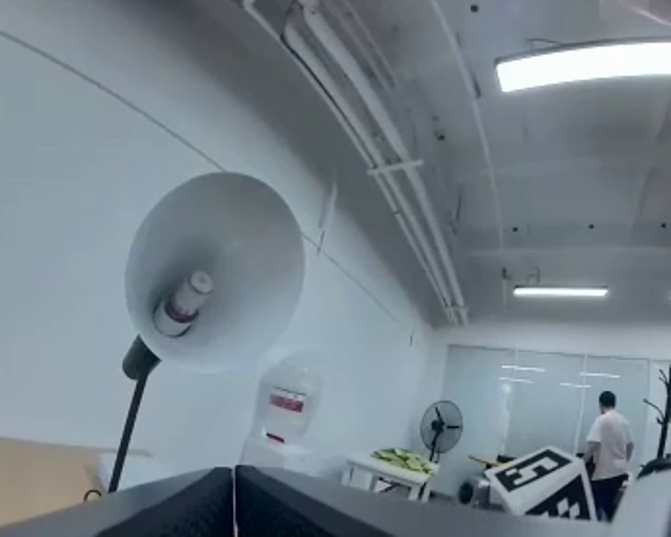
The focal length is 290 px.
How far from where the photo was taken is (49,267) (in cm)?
66.1

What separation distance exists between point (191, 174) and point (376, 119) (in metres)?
1.171

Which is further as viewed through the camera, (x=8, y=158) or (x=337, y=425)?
(x=337, y=425)

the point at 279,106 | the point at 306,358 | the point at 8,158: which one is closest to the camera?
the point at 8,158

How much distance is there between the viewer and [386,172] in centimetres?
224.9

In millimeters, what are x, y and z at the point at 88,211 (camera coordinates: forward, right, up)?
(802, -848, 247)

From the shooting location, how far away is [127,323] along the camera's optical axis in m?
0.894

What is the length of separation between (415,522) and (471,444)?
17.702ft

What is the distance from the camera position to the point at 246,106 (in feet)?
5.346

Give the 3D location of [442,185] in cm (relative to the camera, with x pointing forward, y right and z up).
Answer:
(353.4, 124.0, 94.2)

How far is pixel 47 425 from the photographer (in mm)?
563

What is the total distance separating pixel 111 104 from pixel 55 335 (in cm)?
95.9

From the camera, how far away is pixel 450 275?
142.32 inches

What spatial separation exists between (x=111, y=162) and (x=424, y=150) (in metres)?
3.058

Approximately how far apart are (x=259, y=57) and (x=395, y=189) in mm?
1361

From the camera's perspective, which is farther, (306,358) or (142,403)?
(306,358)

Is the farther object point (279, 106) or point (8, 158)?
point (279, 106)

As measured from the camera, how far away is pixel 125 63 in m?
0.966

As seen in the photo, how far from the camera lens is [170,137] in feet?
3.771

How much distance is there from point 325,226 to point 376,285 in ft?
3.480

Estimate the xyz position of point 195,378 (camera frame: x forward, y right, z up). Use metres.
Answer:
(1.148, -0.608, -0.495)

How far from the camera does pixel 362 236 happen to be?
9.404 feet

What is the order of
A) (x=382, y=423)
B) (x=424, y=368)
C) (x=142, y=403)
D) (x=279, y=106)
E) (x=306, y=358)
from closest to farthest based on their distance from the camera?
(x=142, y=403) → (x=306, y=358) → (x=279, y=106) → (x=382, y=423) → (x=424, y=368)
